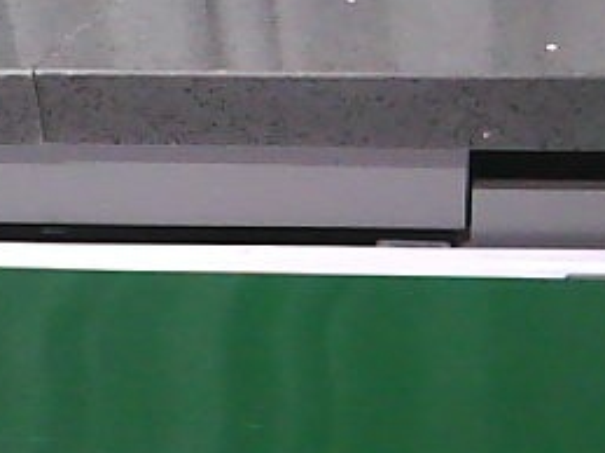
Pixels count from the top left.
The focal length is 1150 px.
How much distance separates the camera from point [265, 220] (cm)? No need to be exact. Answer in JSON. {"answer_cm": 62}
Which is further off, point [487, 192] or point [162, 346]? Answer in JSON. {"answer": "point [487, 192]"}
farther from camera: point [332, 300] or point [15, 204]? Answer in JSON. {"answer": "point [15, 204]"}
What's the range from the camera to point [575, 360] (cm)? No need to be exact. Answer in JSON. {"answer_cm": 36}
